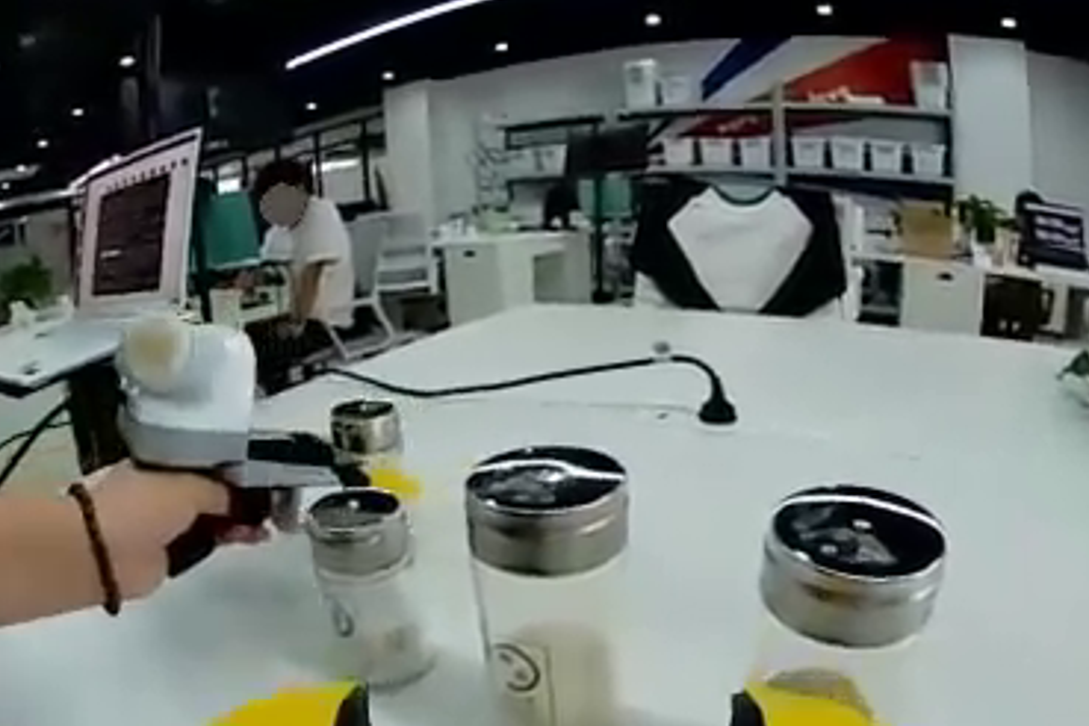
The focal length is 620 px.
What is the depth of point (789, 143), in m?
4.363
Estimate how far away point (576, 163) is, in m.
3.959
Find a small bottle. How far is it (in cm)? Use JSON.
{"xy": [544, 506], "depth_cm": 18.5}
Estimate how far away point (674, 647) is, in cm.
28.8
